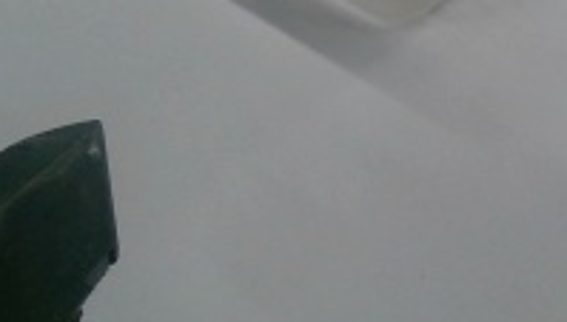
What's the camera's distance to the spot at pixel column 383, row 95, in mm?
275 mm.

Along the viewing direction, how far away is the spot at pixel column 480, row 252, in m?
0.227 m.

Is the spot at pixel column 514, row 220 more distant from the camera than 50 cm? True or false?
False.

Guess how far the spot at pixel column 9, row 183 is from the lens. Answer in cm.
7.3 cm.

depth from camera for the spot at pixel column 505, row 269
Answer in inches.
8.7 in.

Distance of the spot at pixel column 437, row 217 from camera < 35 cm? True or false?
True.

